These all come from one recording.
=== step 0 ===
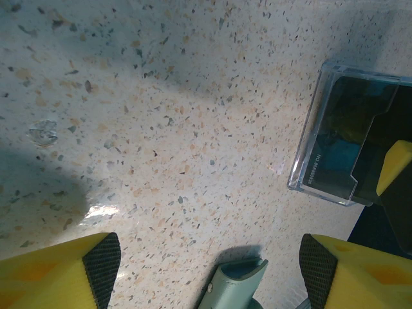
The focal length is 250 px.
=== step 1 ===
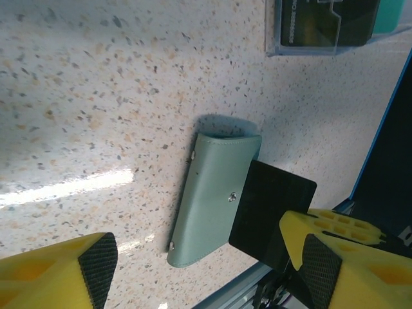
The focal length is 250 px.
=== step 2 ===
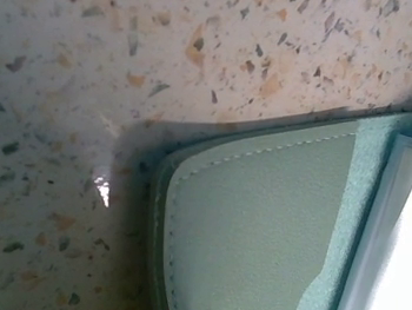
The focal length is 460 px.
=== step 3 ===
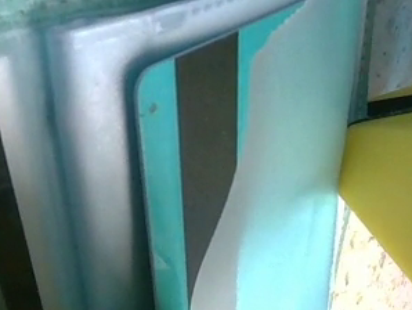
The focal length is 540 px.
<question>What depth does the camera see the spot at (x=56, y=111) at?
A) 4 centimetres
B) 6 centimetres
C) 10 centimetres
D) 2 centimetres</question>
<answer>B</answer>
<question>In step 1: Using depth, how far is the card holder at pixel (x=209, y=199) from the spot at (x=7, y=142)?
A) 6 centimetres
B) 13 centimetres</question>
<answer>B</answer>
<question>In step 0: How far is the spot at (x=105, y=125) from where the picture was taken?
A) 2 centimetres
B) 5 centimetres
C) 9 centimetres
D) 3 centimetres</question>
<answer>C</answer>
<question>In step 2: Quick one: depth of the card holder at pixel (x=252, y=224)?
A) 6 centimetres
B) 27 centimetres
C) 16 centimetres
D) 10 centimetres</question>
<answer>D</answer>
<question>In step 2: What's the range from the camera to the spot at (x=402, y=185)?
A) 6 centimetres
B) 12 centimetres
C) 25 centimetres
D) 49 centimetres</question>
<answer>B</answer>
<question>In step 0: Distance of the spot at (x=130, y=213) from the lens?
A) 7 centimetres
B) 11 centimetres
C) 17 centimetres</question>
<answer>B</answer>
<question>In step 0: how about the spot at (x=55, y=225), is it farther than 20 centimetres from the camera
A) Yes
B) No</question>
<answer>B</answer>
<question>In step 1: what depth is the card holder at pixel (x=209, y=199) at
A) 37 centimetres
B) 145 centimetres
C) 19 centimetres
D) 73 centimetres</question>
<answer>C</answer>
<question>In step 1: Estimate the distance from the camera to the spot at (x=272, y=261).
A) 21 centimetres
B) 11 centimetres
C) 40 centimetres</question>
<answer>A</answer>
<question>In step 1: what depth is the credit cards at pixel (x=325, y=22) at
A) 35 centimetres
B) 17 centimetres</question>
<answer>B</answer>
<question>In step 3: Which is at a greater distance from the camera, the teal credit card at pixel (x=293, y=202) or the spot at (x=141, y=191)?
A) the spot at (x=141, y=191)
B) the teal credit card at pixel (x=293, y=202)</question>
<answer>B</answer>
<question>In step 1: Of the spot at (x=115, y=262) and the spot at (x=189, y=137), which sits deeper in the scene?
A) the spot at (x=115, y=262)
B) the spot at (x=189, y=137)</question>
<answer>B</answer>
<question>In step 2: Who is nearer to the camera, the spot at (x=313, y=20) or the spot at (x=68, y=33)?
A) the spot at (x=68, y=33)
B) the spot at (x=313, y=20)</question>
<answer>A</answer>
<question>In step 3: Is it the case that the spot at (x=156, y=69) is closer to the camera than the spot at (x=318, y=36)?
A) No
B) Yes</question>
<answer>B</answer>
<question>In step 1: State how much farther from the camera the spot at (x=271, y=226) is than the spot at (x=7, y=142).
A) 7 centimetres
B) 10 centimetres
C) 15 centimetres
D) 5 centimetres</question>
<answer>B</answer>
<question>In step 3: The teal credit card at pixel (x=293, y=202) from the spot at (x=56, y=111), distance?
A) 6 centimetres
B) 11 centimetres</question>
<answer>A</answer>
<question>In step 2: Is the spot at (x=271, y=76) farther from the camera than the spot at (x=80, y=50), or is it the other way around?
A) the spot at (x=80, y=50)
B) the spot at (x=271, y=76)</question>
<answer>B</answer>
